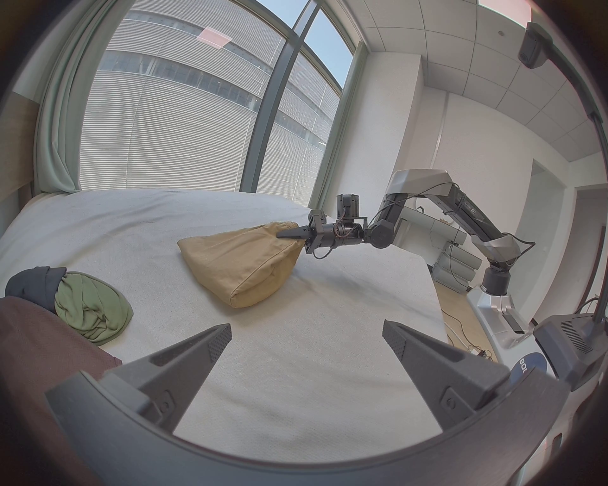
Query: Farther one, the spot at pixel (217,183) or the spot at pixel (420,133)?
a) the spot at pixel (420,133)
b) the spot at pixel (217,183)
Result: a)
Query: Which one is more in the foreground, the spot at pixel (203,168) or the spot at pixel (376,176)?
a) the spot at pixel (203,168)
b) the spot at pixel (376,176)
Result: a)
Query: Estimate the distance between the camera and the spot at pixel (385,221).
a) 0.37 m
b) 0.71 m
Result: a)
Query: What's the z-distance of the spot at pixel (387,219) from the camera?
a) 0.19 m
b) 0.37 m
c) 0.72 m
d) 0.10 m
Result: b)
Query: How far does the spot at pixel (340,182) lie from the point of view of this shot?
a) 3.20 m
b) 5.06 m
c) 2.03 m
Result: c)
